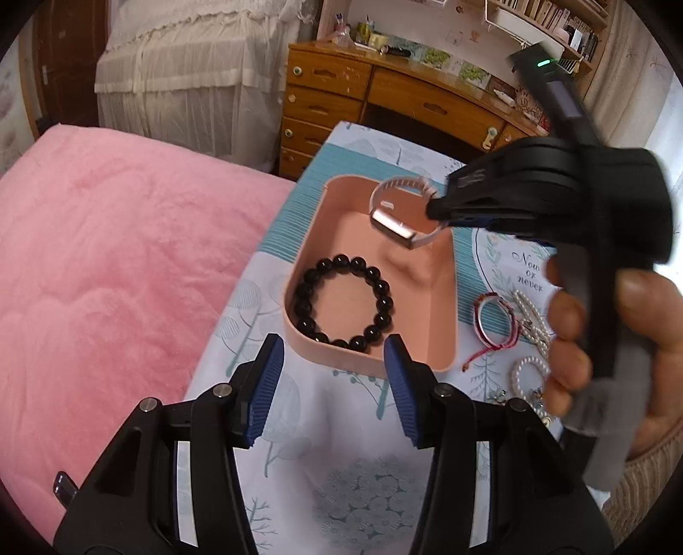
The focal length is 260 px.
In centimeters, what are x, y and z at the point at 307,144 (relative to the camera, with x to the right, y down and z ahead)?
(-12.1, -54.6, 105.9)

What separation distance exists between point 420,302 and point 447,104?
83.7 centimetres

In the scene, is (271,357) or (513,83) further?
(513,83)

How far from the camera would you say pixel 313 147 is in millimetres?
1061

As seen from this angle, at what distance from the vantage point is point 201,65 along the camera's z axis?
759 mm

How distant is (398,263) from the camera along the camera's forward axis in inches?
10.30

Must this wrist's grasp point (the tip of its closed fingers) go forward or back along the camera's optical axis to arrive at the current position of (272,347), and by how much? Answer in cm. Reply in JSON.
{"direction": "back", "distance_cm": 2.5}

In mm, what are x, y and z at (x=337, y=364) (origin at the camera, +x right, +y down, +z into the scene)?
(2, 70, 183)

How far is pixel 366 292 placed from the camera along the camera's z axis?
23.5cm

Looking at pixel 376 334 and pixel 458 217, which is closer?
pixel 458 217

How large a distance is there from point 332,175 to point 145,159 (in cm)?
53.0

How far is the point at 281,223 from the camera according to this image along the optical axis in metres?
0.267

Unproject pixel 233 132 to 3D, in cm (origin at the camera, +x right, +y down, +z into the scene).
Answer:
(-44.8, -60.3, 98.8)

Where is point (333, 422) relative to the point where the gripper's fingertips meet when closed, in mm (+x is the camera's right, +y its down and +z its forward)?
(-1, 77, 38)

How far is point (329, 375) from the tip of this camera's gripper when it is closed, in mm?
75

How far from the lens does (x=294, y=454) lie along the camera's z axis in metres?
0.150

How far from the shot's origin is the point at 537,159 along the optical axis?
7.1 centimetres

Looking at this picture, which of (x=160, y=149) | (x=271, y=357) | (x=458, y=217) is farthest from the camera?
(x=160, y=149)

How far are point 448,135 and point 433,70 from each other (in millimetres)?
430

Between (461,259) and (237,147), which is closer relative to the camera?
(461,259)

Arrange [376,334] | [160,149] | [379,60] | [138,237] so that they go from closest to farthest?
[376,334], [138,237], [160,149], [379,60]

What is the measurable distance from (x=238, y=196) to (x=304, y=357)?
14.71 inches

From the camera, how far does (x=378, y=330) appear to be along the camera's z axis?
0.205 metres

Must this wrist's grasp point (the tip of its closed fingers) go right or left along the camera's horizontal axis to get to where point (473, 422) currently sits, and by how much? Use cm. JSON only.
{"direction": "right", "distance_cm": 4.0}

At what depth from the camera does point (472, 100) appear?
672mm

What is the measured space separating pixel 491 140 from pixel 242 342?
998 millimetres

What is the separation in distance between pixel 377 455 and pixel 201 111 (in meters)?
1.349
